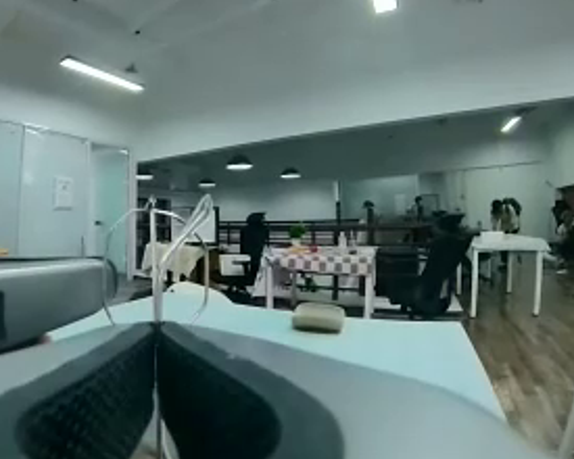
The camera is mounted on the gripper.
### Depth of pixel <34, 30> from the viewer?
about 2.5 meters

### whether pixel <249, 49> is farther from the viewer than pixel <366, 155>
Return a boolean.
false

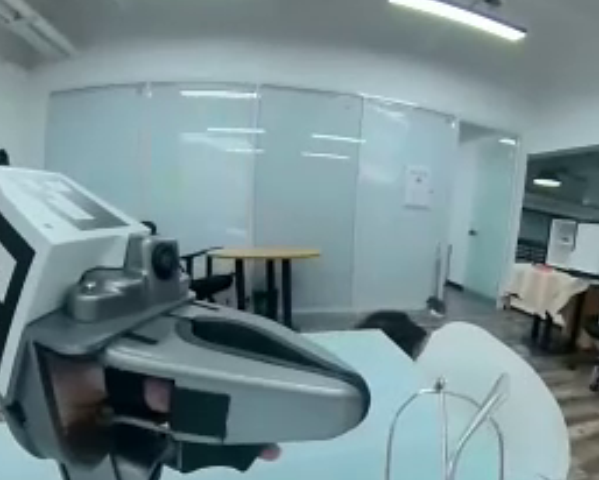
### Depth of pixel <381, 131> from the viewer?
about 3.8 meters

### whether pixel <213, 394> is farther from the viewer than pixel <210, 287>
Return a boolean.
false

